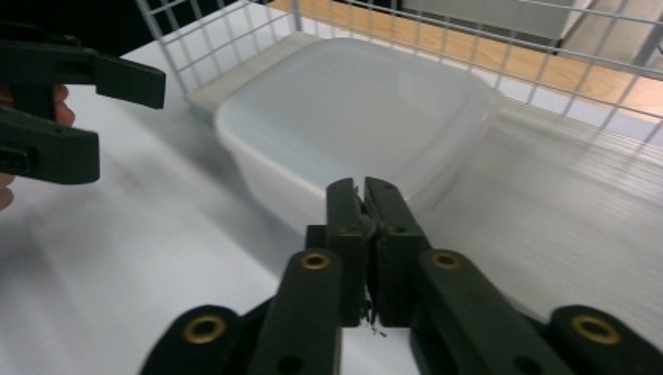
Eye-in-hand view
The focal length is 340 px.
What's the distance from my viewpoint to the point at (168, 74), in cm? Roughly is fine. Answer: Approximately 37 centimetres.
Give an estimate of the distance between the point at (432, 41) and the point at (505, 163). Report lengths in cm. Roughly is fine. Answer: Approximately 21 centimetres.
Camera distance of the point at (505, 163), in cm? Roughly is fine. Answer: Approximately 22 centimetres.
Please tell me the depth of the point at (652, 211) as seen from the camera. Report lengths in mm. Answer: Approximately 188 millimetres.
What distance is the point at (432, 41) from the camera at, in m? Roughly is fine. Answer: Approximately 0.38 metres.
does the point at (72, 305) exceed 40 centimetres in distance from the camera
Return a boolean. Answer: False
